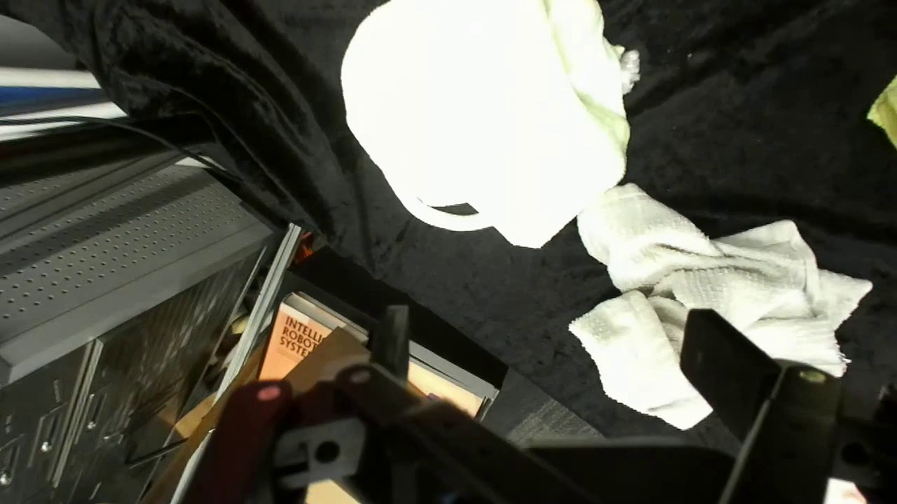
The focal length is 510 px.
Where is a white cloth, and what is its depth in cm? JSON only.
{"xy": [487, 81], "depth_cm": 34.8}
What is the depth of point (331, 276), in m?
1.081
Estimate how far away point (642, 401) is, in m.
0.384
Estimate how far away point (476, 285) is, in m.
0.474
